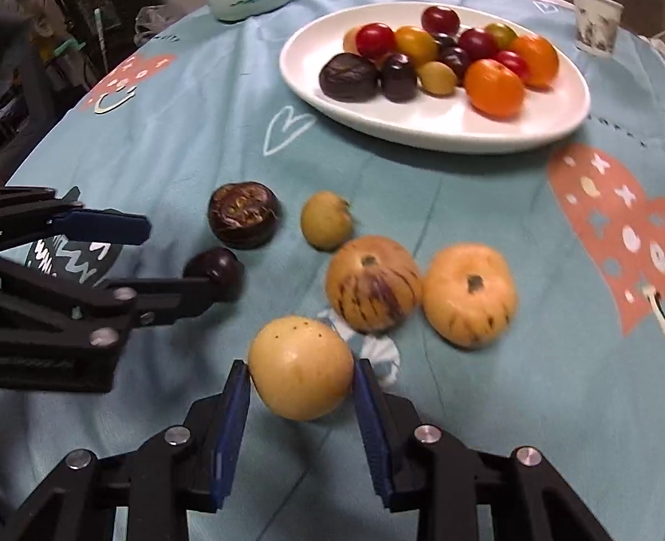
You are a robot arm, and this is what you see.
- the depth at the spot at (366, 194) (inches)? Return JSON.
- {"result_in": 7.6}
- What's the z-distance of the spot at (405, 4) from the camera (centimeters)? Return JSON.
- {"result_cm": 28.6}
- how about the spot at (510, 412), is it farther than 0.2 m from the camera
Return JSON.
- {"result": false}
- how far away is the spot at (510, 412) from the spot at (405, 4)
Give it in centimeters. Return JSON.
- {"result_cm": 38.1}
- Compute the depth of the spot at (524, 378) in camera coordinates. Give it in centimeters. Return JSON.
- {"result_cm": 13.6}
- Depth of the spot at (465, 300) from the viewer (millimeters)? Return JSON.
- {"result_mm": 132}
